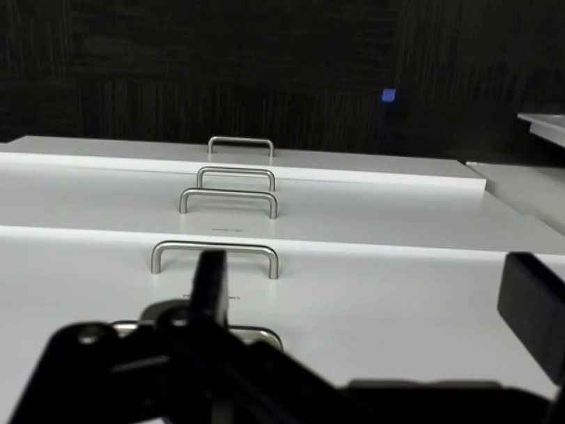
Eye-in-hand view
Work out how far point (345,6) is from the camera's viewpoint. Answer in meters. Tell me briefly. The camera is separated from point (345,6) by 0.958 m.
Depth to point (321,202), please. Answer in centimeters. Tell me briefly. In this image, the depth of point (321,202) is roughly 66.5 cm.
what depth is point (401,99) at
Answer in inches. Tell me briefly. Seen from the camera, point (401,99) lies at a depth of 39.9 in.
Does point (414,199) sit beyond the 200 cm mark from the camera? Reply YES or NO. NO.
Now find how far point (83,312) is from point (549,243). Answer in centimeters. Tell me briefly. The distance separating point (549,243) and point (83,312) is roughly 47.4 cm.
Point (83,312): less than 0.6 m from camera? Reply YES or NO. YES.
